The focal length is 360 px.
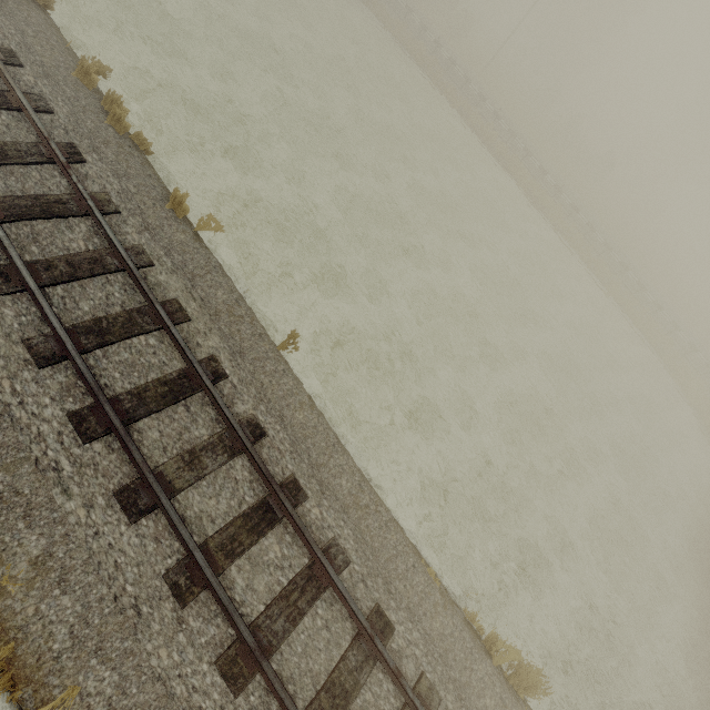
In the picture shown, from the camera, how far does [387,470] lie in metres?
9.52

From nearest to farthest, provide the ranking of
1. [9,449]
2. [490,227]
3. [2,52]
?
[9,449]
[2,52]
[490,227]

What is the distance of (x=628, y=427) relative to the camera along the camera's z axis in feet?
58.2

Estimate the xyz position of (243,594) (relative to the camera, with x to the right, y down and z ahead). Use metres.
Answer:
(-1.75, 3.75, 5.57)

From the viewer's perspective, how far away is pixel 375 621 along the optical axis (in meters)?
6.34

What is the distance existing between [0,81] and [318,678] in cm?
1299

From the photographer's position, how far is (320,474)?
7309 mm

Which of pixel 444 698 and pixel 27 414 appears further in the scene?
pixel 444 698

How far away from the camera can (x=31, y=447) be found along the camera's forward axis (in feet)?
16.9

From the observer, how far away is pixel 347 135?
1730cm

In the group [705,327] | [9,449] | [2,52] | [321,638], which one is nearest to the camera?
[9,449]

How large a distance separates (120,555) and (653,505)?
19578 millimetres

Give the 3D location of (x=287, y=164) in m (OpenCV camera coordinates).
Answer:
(-2.59, -7.33, 13.68)

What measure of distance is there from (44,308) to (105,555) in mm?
3947

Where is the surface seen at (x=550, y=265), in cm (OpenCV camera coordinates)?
(1288, -588, 2336)

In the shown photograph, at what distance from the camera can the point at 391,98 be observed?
22.4 metres

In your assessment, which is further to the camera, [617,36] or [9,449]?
[617,36]

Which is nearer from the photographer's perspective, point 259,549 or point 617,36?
point 259,549

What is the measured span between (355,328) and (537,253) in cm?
1760

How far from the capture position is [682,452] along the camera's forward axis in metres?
19.7

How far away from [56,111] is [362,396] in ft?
32.1

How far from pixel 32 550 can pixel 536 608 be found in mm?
11409

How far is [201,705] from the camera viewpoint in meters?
4.79
